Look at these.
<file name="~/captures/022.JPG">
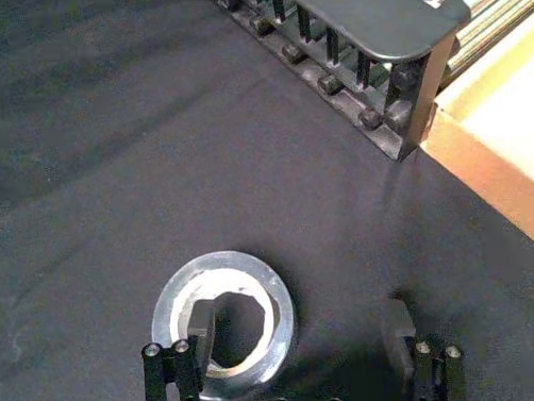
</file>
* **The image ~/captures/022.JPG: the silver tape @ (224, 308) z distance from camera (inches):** 7.7
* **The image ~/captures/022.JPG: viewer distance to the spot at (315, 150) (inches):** 8.7
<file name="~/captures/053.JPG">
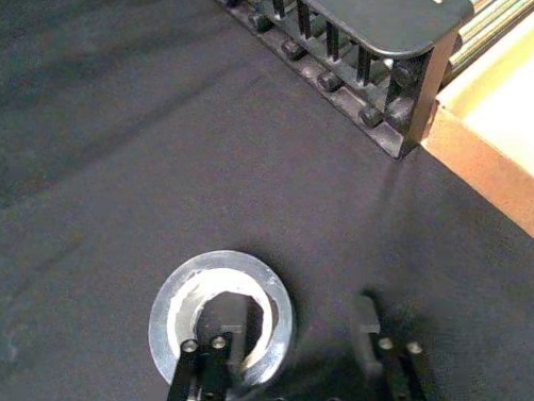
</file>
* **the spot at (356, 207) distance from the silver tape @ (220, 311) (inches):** 3.1
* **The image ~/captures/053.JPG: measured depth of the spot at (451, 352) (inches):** 6.7
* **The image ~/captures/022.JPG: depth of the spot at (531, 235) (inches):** 7.2
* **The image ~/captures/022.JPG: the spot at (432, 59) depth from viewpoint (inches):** 5.5
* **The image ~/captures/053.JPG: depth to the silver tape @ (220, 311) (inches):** 7.4
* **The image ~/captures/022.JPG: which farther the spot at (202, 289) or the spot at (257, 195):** spot at (257, 195)
